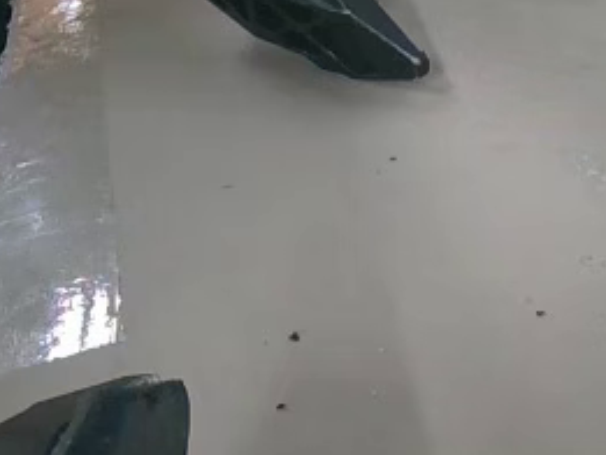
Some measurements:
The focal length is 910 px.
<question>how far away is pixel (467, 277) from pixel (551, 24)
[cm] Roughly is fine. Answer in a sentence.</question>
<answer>The direct distance between pixel (551, 24) and pixel (467, 277) works out to 8 centimetres.</answer>
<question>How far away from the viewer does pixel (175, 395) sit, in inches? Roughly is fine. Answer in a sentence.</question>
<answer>From where the picture was taken, pixel (175, 395) is about 4 inches away.</answer>
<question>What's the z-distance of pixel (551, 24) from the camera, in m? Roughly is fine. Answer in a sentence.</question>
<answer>In camera coordinates, pixel (551, 24) has a depth of 0.19 metres.</answer>
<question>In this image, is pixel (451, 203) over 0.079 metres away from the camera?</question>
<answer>Yes</answer>
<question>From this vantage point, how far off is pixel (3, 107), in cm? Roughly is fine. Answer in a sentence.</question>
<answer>Measured from the camera, pixel (3, 107) is 22 centimetres away.</answer>
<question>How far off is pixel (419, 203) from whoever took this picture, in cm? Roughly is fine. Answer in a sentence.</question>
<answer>Pixel (419, 203) has a depth from the camera of 16 centimetres.</answer>
